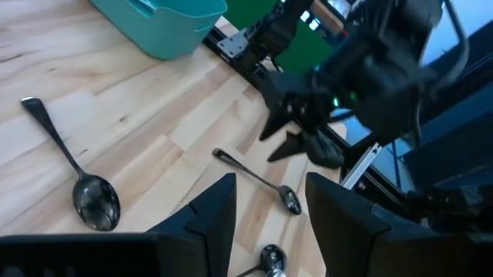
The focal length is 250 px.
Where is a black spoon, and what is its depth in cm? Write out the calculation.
Location: (286, 193)
Edges: (223, 150), (301, 208)
Size in the image = sqrt((301 - 223)**2 + (208 - 150)**2) = 97 px
Actual size ~ 18.2 cm
Depth = focal length * actual size / size in the image = 250 * 18.2 / 97 = 46.9 cm
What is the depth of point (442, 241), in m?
0.041
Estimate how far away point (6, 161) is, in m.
0.271
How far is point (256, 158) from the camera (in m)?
0.493
